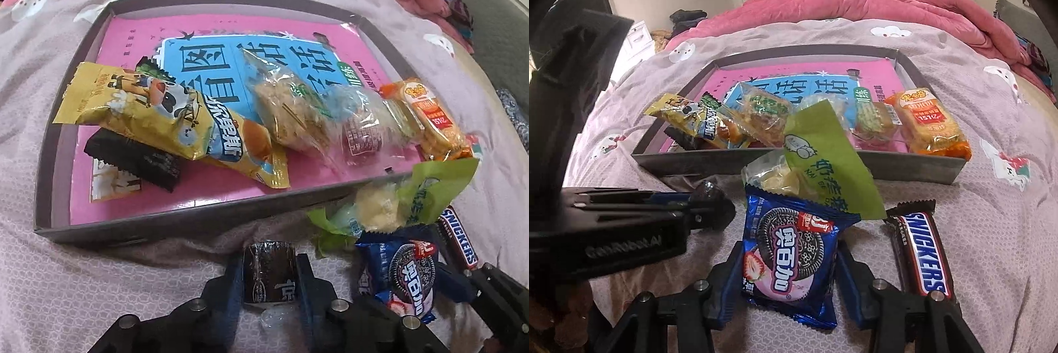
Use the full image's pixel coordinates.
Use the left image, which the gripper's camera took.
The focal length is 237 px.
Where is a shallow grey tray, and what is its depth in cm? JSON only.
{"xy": [184, 218], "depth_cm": 9.1}
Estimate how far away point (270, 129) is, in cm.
12.0
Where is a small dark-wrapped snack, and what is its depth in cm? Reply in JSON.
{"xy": [269, 274], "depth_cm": 10.5}
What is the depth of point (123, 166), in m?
0.097
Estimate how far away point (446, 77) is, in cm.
26.7
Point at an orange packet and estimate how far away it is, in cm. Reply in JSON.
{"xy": [433, 120], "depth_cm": 16.0}
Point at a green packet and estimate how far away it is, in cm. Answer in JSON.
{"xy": [429, 189], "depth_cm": 11.6}
